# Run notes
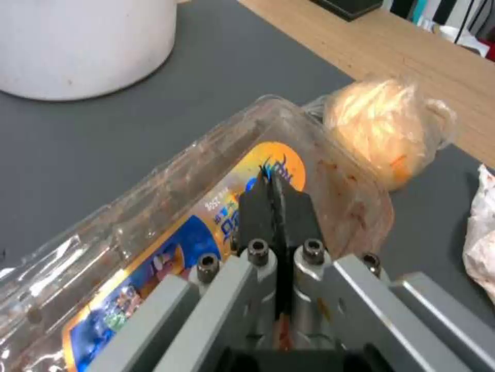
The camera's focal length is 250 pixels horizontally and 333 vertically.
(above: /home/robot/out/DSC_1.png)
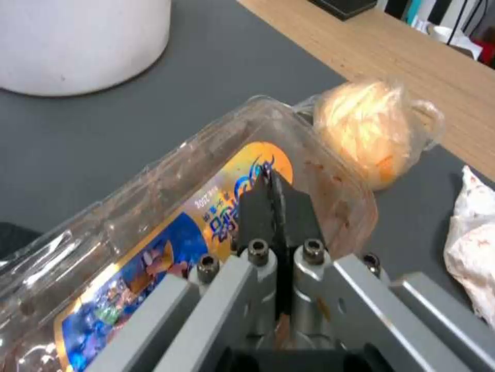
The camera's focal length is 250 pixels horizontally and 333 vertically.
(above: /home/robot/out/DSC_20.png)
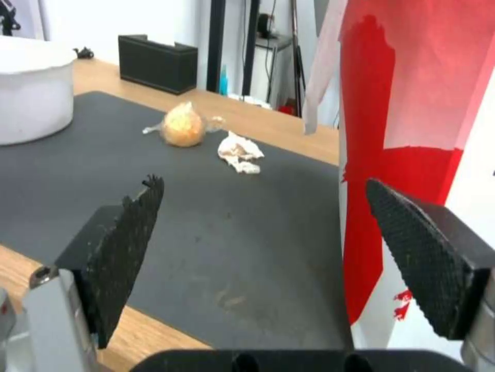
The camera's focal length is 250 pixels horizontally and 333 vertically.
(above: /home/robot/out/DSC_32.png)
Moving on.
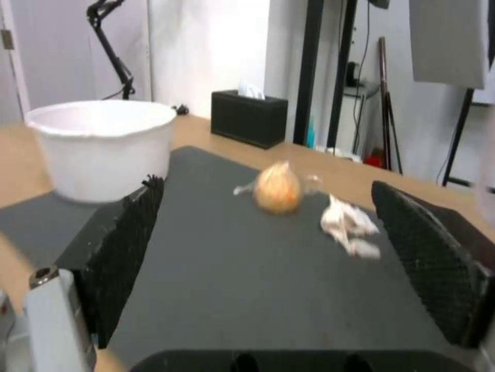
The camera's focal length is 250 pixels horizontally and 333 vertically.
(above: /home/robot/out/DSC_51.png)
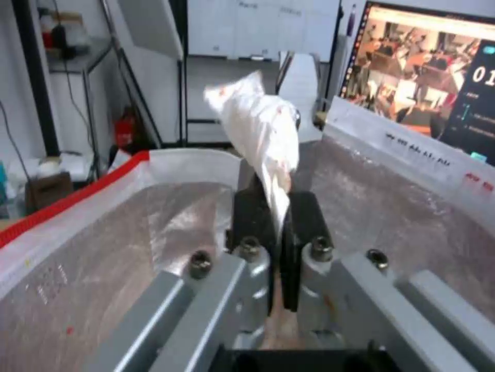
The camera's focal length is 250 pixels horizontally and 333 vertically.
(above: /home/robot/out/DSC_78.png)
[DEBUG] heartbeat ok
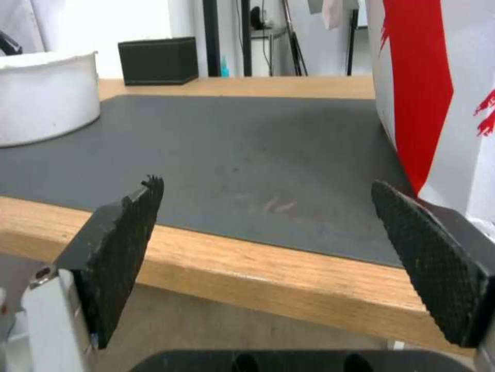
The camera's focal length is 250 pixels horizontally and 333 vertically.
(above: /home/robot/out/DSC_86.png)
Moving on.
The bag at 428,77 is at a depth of 17 centimeters.
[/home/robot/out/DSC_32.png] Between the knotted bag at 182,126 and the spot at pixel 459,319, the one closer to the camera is the spot at pixel 459,319.
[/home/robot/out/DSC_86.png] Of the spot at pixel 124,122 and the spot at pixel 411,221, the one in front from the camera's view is the spot at pixel 411,221.
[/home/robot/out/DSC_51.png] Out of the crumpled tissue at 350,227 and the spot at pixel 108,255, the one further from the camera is the crumpled tissue at 350,227.
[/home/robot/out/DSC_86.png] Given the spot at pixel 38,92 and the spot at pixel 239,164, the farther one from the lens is the spot at pixel 38,92.
